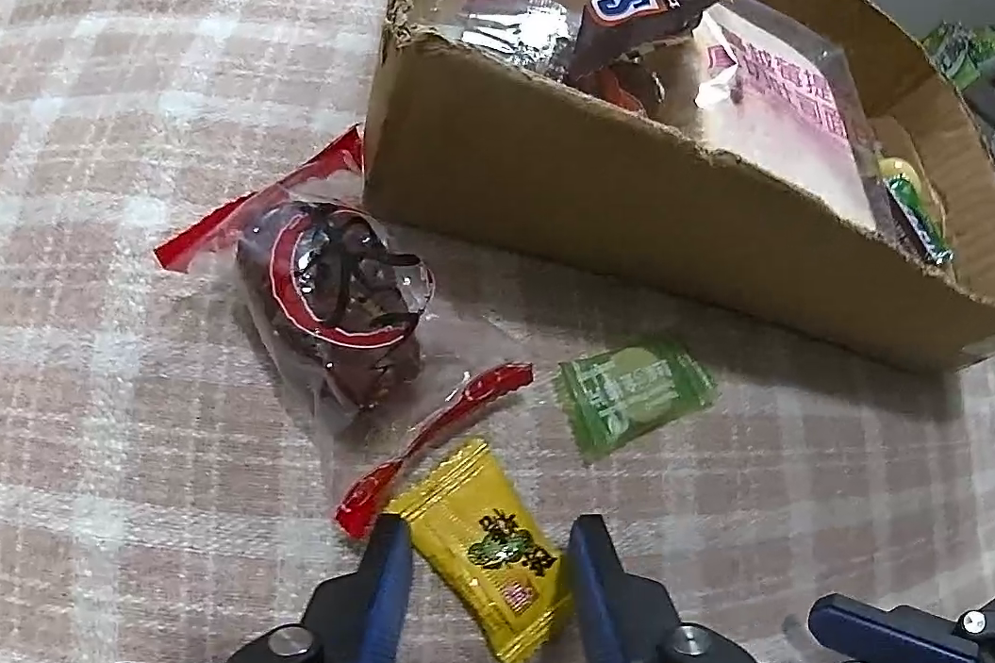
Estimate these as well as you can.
If the green candy seen at [635, 390] were turned to face toward the yellow candy seen at [479, 548], which way would it face in the image, right or left?
Answer:
left
If a spotlight sweeping sideways lit the green candy seen at [635, 390] first and then the yellow candy seen at [479, 548], which way was it moving, left or right?
Answer:
left
